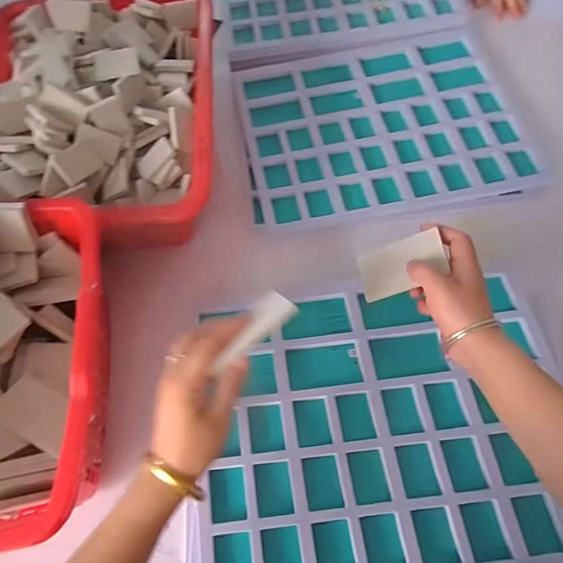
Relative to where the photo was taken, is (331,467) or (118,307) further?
(118,307)

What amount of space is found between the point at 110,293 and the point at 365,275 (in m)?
0.35

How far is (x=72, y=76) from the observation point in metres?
0.55

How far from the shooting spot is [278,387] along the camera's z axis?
50.6 centimetres

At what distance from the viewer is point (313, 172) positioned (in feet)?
2.24

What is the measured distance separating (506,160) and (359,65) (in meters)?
0.29

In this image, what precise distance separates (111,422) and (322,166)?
486mm

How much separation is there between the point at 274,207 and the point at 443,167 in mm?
261

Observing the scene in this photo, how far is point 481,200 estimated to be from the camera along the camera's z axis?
656 mm

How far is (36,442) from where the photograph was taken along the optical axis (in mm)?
404

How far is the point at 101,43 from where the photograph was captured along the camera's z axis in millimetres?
665

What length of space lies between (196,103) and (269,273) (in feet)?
0.81

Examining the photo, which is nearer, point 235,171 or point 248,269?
point 248,269

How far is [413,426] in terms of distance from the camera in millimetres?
485

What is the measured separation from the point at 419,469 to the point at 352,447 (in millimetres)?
74

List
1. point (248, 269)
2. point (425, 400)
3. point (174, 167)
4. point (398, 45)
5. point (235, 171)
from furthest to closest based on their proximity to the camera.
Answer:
1. point (398, 45)
2. point (235, 171)
3. point (248, 269)
4. point (174, 167)
5. point (425, 400)

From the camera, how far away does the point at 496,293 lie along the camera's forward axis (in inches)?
22.93

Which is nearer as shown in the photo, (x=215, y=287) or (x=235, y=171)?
(x=215, y=287)

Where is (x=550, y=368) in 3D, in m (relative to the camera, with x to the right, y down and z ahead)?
(0.311, 0.103, 0.516)

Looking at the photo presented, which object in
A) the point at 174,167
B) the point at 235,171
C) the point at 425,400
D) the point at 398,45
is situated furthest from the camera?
the point at 398,45

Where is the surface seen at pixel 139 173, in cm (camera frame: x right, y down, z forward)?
(-19.2, -14.4, 58.1)

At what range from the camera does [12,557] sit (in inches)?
18.14

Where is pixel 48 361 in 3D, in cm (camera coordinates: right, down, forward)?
(-25.7, 8.8, 45.0)
